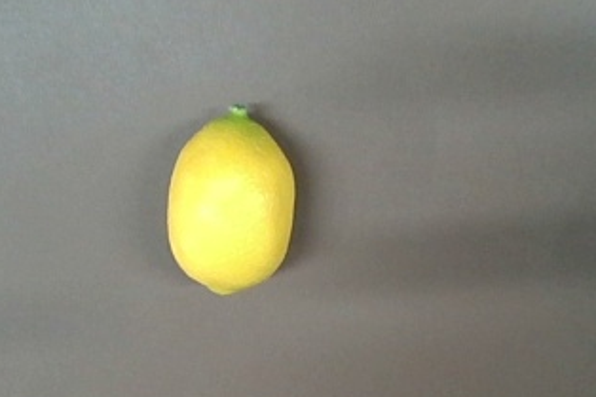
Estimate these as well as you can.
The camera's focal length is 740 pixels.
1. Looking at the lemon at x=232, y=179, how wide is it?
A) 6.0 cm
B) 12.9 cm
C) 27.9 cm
A) 6.0 cm
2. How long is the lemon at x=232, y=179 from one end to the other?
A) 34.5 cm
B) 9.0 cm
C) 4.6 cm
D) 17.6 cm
B) 9.0 cm
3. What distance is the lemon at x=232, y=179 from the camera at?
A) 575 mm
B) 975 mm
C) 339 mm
C) 339 mm
